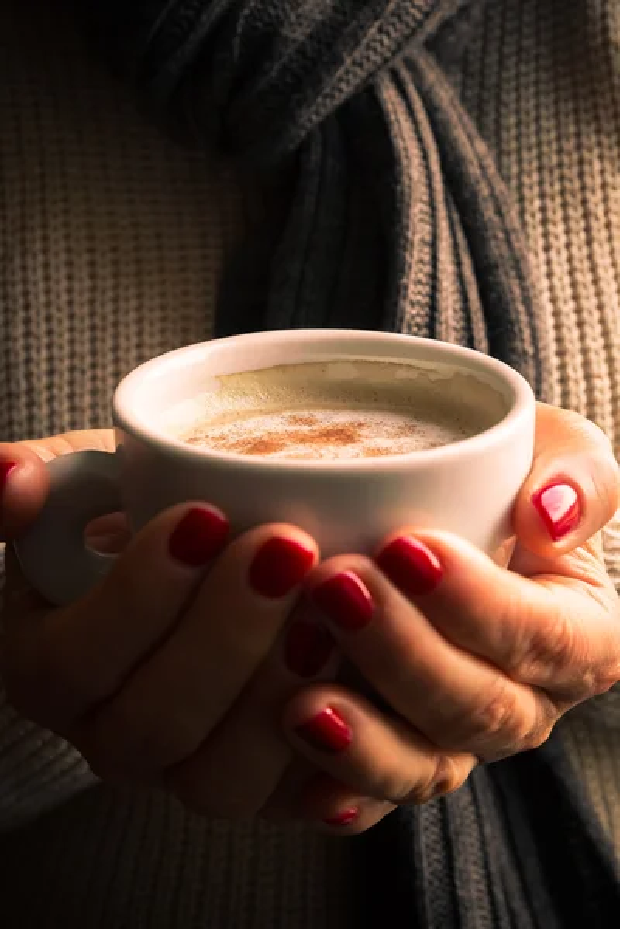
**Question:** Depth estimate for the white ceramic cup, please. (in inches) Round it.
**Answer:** 13

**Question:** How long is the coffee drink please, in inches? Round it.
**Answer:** 4

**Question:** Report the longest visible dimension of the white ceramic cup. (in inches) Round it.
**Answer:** 4

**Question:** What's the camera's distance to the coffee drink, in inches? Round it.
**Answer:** 16

